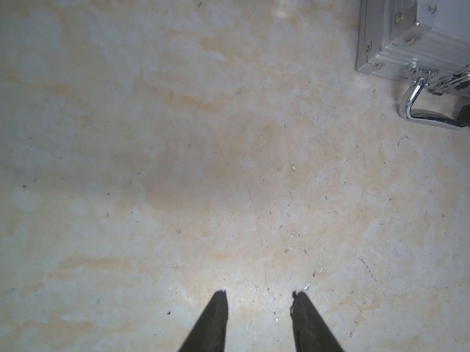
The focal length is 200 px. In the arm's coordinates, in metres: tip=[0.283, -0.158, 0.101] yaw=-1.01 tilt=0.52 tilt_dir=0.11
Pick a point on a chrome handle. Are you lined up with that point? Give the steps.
Chrome handle: at (422, 116)
Going straight down, the gripper lands at: (227, 238)
Error right in the picture ≈ 0.217 m
Error up in the picture ≈ 0.115 m
Picture right, in the arm's axes = (cos(yaw), sin(yaw)) = (cos(-1.01), sin(-1.01)) = (0.532, -0.847)
Picture up, in the arm's axes = (-sin(yaw), cos(yaw)) = (0.847, 0.532)
Move = error right * picture right + error up * picture up = 0.217 * (0.532, -0.847) + 0.115 * (0.847, 0.532) = (0.213, -0.123) m
Goal = tip + move = (0.283, -0.158) + (0.213, -0.123) = (0.496, -0.281) m
Length of the move = sqrt(0.213^2 + (-0.123)^2) = 0.246 m
Lined up (within 0.02 m)? 0.246 >= 0.02, so no
